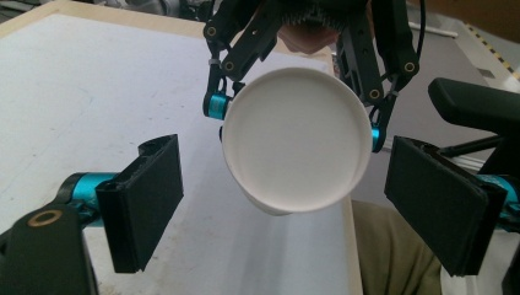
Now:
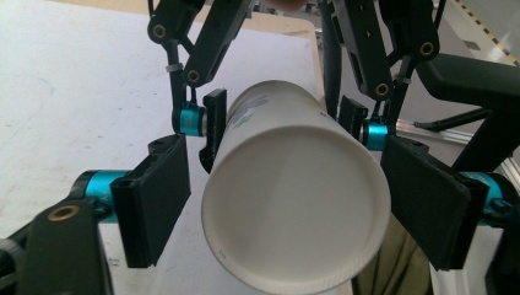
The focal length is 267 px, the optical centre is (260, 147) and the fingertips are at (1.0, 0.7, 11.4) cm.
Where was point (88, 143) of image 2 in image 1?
[121, 148]
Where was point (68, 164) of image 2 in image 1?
[103, 166]
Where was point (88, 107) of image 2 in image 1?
[122, 116]
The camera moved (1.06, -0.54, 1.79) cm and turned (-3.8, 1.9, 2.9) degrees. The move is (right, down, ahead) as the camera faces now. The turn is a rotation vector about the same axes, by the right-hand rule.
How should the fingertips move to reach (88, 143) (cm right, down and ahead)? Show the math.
Match in image 1: (121, 148)
Lens distortion: small
Corrected for the turn = (121, 148) rotated by (3.8, -1.9, -2.9) degrees = (109, 138)
Disparity in x = 109 - 88 = 21 px
Pixels from centre = 109 - 260 = -151 px
Depth = (focal length * move right - pixels from centre * move ahead) / disparity = (267 * 1.06 - (-151) * 1.79) / 21 = (283.02 - (-270.29)) / 21 = 553.31 / 21 = 26.3 cm
Right of the camera = (x - centre x) * depth / focal length = (88 - 260) * 26.3 / 267 = -16.9 cm
Down from the camera = (y - centre y) * depth / focal length = (143 - 147) * 26.3 / 267 = -0.4 cm
Offset = (right, down, depth) - fingertips = (-16.9, -0.4, 26.3) - (1.0, 0.7, 11.4) = (-17.9, -1.1, 14.9) cm
Between the fingers? no
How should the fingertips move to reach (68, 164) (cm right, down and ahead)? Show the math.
Match in image 1: (103, 166)
Lens distortion: small
Corrected for the turn = (103, 166) rotated by (3.8, -1.9, -2.9) degrees = (92, 157)
Disparity in x = 92 - 68 = 24 px
Pixels from centre = 92 - 260 = -168 px
Depth = (focal length * move right - pixels from centre * move ahead) / disparity = (267 * 1.06 - (-168) * 1.79) / 24 = (283.02 - (-300.72)) / 24 = 583.74 / 24 = 24.3 cm
Right of the camera ~ -17.7 cm
Down from the camera ~ 1.5 cm
Offset = (right, down, depth) - fingertips = (-17.7, 1.5, 24.3) - (1.0, 0.7, 11.4) = (-18.7, 0.8, 12.9) cm
Between the fingers? no
